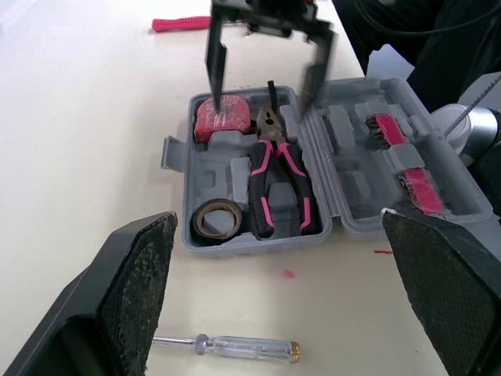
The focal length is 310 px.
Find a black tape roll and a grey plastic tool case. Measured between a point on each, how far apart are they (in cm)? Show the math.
Black tape roll: pixel (200, 235), depth ≈ 23.7 cm
Grey plastic tool case: pixel (354, 172), depth ≈ 28.2 cm
Gap in the image plane ≈ 14.3 cm
Depth gap = 28.2 - 23.7 = 4.5 cm
Total distance = sqrt(gap in the image plane^2 + depth gap^2) = sqrt(14.3^2 + 4.5^2) = 15.0 cm
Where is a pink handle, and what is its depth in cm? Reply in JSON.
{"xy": [192, 23], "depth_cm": 47.9}
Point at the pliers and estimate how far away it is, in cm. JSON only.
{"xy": [272, 137], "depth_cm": 30.3}
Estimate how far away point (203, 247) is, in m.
0.227
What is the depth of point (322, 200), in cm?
24.9
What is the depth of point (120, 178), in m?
0.319
